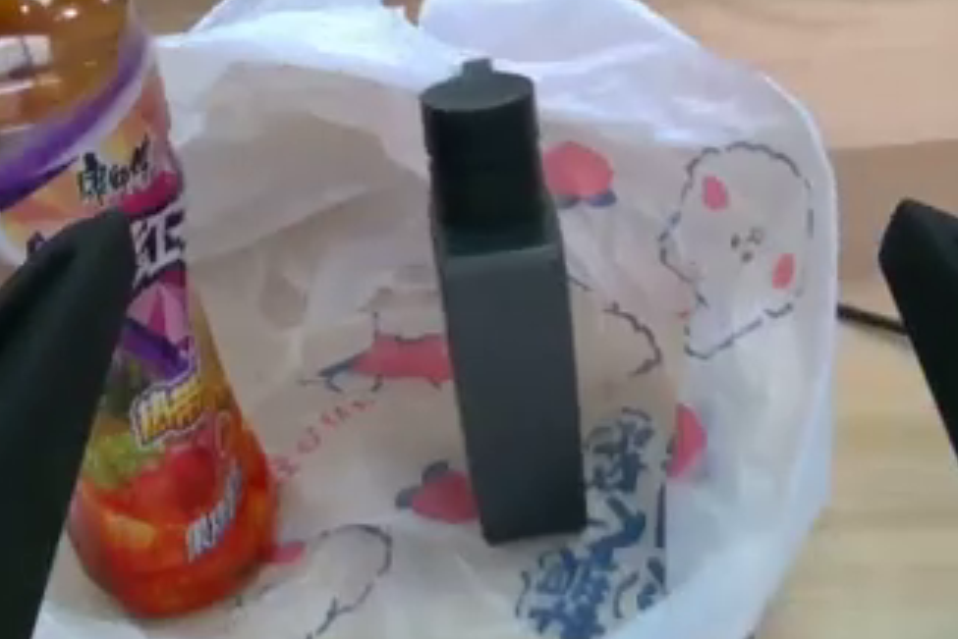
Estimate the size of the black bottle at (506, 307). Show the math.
True span ~ 14.2 cm
Edges: (472, 63), (539, 535)
Span in pixels = sqrt((539 - 472)**2 + (535 - 63)**2) = 477 px
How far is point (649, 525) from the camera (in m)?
0.286
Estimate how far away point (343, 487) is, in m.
0.318
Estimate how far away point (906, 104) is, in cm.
49.2
